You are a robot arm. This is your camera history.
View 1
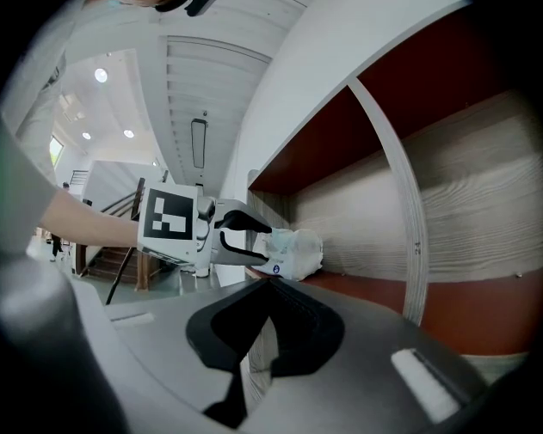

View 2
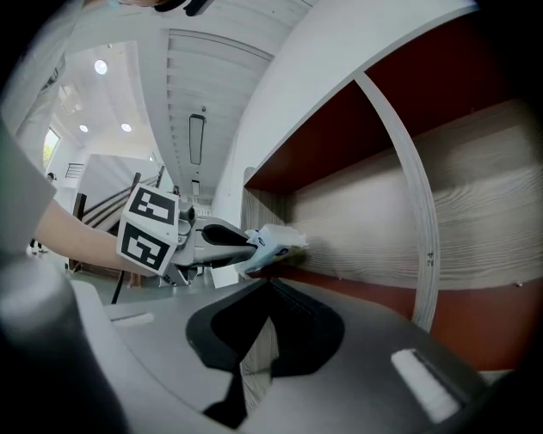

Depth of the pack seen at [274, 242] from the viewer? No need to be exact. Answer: 7 in
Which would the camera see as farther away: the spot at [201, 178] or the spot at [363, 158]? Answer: the spot at [201, 178]
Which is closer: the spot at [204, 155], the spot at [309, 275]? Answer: the spot at [309, 275]
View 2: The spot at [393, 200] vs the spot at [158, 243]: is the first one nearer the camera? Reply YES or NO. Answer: NO
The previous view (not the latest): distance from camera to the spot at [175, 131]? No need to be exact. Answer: 66 in
